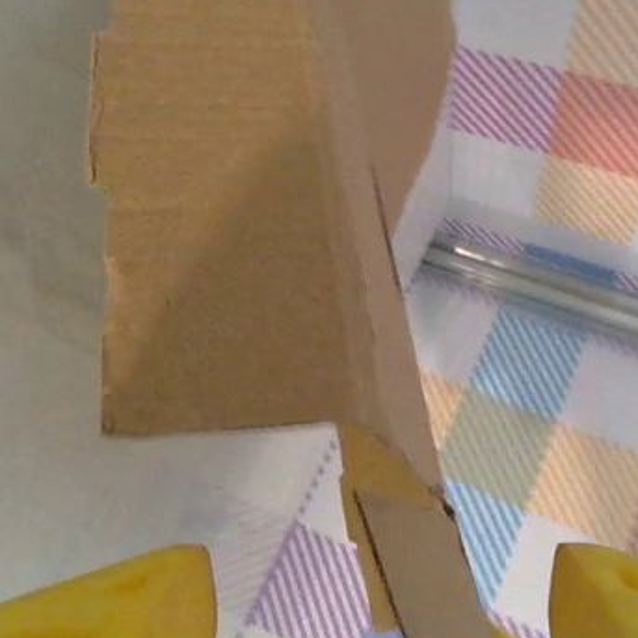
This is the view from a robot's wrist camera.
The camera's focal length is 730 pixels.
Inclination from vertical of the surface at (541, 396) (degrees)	0
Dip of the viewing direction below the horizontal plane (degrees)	18
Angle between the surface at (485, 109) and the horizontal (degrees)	89
